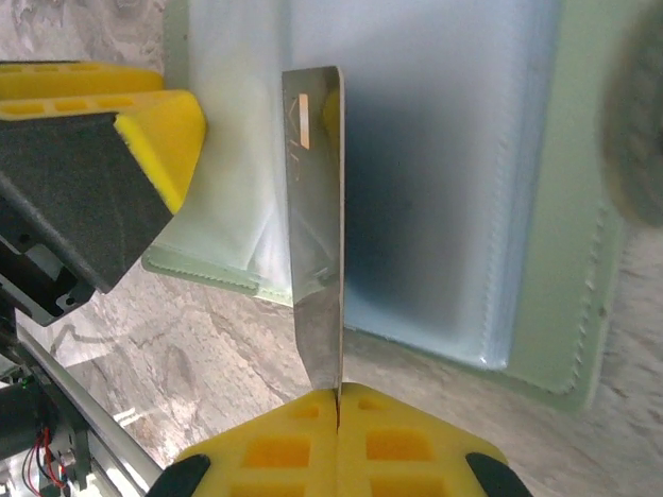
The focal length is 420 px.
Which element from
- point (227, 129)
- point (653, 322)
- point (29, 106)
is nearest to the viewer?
point (653, 322)

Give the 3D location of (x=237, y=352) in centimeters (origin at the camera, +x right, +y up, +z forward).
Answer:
(-3.8, -4.2, 16.9)

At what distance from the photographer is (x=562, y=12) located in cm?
7.7

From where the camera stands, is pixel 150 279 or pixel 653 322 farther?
pixel 150 279

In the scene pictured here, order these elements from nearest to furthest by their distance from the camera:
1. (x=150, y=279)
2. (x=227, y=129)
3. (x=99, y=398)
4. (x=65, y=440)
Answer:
(x=227, y=129) → (x=150, y=279) → (x=99, y=398) → (x=65, y=440)

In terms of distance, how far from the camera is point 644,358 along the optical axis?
7.6 centimetres

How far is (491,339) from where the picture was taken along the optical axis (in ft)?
0.303

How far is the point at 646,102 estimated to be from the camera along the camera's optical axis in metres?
0.071

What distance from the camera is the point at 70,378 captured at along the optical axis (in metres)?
0.347

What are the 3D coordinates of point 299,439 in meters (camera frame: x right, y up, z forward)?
(-0.006, -0.033, 0.071)

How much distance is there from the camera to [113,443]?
11.71 inches

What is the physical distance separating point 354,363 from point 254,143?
0.262 feet

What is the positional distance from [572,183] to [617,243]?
0.014m

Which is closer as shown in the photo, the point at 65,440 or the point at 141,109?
the point at 141,109

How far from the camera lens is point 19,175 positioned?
0.108 meters

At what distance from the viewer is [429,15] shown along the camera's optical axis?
0.309 ft

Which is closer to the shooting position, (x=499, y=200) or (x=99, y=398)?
(x=499, y=200)

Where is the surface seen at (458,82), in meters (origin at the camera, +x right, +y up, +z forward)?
(0.028, 0.037, 0.092)

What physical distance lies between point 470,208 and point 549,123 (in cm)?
2.4

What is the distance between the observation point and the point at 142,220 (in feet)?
0.442

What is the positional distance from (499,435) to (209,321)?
12.5 centimetres

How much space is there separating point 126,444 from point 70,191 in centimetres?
22.8

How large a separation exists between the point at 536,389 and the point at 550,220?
3.7 cm
